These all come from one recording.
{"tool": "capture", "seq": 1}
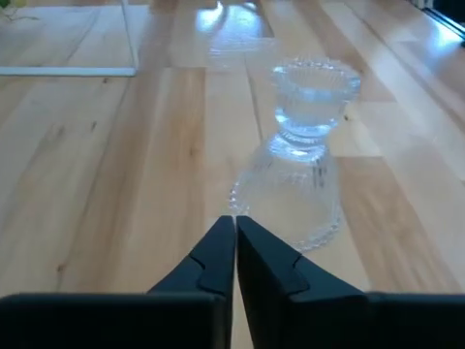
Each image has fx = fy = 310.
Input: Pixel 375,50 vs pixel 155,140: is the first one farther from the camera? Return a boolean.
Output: True
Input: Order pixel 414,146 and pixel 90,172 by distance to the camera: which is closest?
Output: Pixel 90,172
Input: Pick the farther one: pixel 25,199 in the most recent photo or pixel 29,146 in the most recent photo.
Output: Pixel 29,146 in the most recent photo
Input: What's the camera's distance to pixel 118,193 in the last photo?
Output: Around 0.21 meters
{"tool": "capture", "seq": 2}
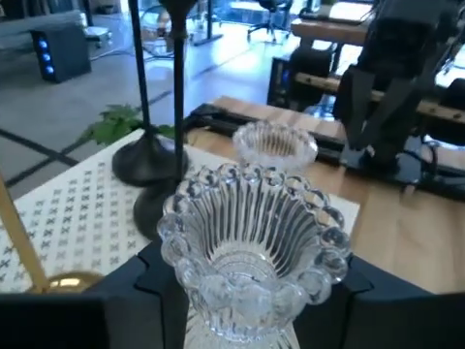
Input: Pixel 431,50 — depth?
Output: Around 0.29 meters
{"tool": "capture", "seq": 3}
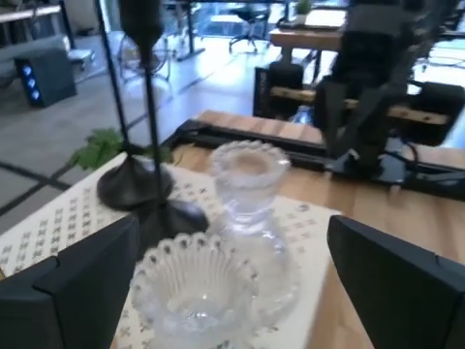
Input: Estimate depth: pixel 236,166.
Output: Around 0.16 meters
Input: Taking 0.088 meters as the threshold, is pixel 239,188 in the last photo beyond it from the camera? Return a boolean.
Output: True
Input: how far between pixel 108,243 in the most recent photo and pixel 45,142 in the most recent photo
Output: Around 2.99 meters
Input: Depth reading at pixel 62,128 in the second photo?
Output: Around 2.52 meters
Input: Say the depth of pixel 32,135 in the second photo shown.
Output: Around 2.40 meters
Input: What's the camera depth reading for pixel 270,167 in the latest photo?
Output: Around 0.16 meters
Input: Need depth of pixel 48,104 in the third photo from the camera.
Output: Around 3.34 meters
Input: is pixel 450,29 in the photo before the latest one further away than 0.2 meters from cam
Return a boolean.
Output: True
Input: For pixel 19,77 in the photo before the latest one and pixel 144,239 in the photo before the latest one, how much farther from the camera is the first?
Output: Around 3.30 meters
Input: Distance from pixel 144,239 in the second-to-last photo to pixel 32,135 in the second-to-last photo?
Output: Around 2.71 meters
